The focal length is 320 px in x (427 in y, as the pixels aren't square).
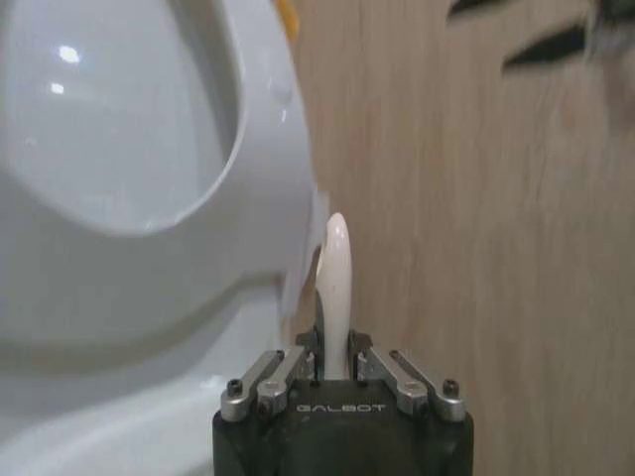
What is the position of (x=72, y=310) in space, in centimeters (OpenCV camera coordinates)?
(-17.6, 3.8, 23.3)

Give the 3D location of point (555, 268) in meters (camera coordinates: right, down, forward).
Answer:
(0.319, 0.027, 0.422)

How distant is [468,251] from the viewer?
0.499 metres

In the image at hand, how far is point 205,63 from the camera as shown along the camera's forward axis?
0.347 m

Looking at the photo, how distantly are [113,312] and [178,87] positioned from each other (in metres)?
0.188

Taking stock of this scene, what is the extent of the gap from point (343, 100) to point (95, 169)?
0.508 m

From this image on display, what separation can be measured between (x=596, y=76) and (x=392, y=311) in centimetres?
38.3

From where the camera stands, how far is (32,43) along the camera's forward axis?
0.260m

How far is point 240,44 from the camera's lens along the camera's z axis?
310 millimetres

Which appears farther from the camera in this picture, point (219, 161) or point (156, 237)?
point (219, 161)

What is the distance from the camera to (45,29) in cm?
26.9

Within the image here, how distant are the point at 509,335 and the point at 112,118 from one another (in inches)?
20.71

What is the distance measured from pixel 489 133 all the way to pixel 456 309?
0.691 feet

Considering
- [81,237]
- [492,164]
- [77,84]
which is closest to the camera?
[81,237]

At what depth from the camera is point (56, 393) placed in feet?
0.808

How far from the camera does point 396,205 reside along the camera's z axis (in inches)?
23.26

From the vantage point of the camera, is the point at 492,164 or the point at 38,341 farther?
the point at 492,164

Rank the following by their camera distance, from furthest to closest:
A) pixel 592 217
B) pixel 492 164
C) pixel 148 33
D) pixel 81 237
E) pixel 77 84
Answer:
pixel 492 164 → pixel 592 217 → pixel 148 33 → pixel 77 84 → pixel 81 237

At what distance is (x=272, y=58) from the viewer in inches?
12.61

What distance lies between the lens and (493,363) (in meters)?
0.470

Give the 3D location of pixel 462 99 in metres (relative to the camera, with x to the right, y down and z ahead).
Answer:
(0.235, -0.171, 0.511)

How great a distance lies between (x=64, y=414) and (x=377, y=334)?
47.6 cm

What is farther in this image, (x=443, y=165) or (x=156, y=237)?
(x=443, y=165)
